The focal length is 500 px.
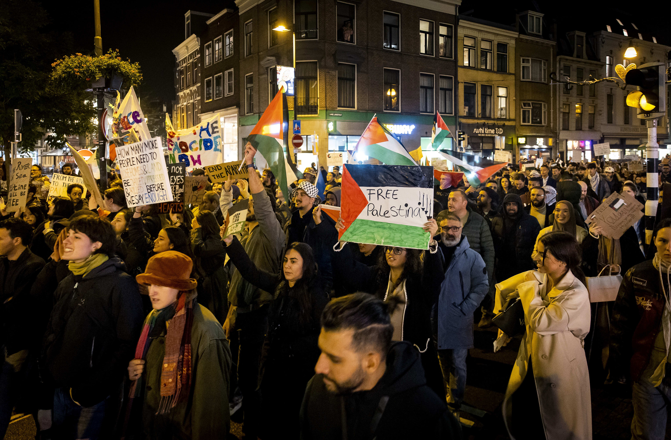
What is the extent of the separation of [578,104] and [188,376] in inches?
1685

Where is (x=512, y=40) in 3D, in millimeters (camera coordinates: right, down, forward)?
(12490, -12699, 35062)

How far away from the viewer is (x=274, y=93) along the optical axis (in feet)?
78.0

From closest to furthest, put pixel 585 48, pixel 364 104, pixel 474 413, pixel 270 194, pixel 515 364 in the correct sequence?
pixel 515 364
pixel 474 413
pixel 270 194
pixel 364 104
pixel 585 48

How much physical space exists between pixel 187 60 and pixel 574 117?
31480 mm

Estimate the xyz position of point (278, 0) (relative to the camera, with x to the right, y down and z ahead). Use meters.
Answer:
(-3.05, -11.83, 26.80)

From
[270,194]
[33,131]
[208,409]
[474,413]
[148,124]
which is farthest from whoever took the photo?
[148,124]

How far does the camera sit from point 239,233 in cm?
486

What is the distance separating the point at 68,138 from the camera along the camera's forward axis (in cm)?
2458

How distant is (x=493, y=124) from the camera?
34.4 metres

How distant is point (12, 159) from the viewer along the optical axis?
8.12 metres

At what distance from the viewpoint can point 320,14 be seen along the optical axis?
86.7ft

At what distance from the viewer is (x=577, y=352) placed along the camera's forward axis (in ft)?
11.3

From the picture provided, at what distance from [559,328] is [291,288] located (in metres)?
1.89

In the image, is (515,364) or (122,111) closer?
(515,364)

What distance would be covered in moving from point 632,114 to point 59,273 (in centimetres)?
4988

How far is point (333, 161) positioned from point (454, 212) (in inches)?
453

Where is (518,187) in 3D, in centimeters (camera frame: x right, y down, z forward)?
(388, -68, 1051)

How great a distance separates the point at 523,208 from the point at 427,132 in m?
24.3

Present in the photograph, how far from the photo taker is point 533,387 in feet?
11.5

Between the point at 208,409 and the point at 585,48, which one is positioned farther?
the point at 585,48

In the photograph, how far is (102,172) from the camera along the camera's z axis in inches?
366

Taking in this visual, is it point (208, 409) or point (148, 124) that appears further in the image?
point (148, 124)
